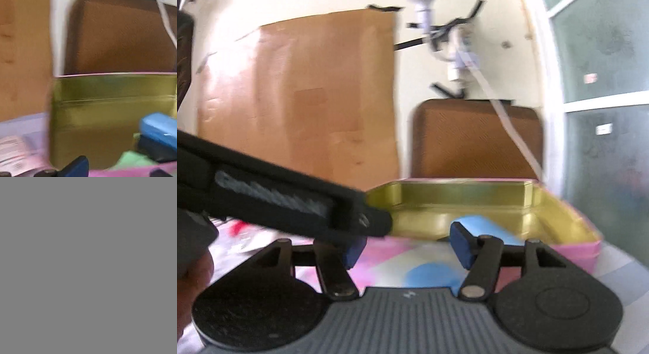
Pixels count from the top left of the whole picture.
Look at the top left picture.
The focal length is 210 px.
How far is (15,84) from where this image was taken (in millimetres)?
459

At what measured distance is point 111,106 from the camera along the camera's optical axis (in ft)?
1.504

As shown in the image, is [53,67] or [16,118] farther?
[53,67]

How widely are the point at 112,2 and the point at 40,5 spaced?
0.537 feet

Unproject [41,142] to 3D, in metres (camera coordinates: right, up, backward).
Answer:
(-0.081, -0.086, -0.339)

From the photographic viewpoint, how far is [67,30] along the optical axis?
457 millimetres

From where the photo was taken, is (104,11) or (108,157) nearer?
(108,157)

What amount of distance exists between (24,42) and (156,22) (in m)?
0.336

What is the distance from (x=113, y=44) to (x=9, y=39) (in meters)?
0.241

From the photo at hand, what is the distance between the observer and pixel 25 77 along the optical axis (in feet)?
1.525

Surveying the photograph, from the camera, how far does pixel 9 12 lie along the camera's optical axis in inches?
15.84

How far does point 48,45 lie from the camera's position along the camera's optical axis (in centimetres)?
46.3

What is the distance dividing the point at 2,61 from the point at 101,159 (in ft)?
0.965

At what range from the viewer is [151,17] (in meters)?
0.510

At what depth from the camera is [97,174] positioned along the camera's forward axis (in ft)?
0.563

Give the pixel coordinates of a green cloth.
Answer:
[132, 159]

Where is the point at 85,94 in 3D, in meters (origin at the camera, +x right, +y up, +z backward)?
(-0.006, -0.014, -0.466)

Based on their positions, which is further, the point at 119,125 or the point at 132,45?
the point at 132,45
